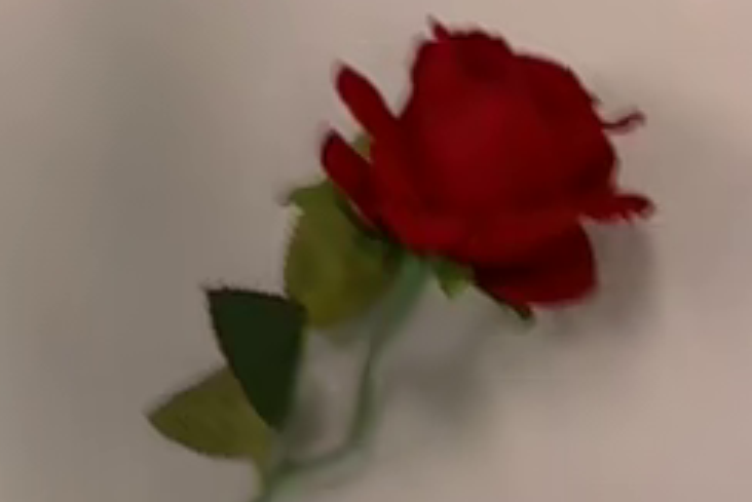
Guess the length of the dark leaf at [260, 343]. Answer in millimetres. 33
